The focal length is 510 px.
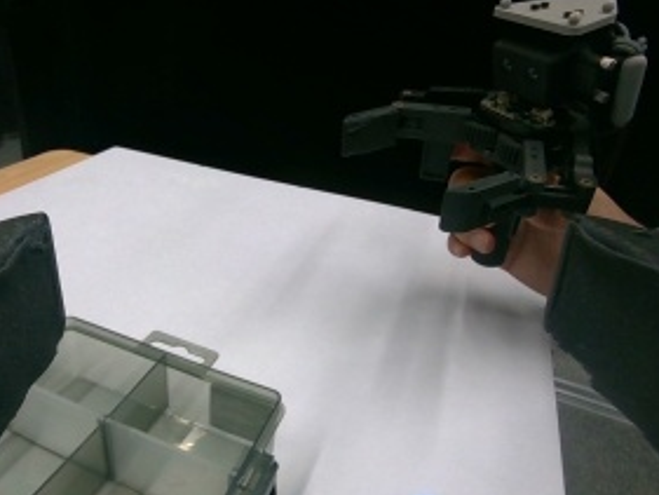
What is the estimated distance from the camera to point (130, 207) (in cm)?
48.0

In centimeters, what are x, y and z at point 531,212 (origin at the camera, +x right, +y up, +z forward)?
(9.9, 1.7, 26.7)

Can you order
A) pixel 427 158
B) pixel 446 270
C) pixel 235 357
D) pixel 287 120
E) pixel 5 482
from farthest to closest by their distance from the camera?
pixel 287 120, pixel 446 270, pixel 427 158, pixel 235 357, pixel 5 482

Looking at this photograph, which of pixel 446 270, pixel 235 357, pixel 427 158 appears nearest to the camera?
pixel 235 357

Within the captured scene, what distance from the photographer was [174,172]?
58.1cm

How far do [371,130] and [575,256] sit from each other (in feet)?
0.834

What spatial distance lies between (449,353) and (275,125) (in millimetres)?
743

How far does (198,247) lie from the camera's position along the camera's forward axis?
42.8cm

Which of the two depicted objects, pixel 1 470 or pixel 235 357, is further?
pixel 235 357

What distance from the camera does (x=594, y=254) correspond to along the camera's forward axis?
0.274 feet

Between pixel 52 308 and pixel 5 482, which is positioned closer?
pixel 52 308

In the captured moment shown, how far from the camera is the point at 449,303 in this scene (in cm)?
40.4

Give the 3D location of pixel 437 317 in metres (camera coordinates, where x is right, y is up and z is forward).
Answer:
(0.077, -0.052, 0.384)

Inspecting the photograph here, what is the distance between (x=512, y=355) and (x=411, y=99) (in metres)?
0.185

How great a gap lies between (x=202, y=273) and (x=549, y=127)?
0.256m

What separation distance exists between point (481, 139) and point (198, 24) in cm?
85.8

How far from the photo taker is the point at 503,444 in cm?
28.3

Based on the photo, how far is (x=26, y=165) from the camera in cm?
57.8

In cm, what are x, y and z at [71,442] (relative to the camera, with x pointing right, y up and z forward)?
(-12.0, -9.1, 22.1)

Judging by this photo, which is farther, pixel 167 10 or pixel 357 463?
pixel 167 10

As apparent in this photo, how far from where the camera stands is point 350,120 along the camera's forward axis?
0.324 meters

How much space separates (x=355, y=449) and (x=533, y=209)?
0.495 ft

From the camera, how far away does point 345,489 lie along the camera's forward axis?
24.2 centimetres
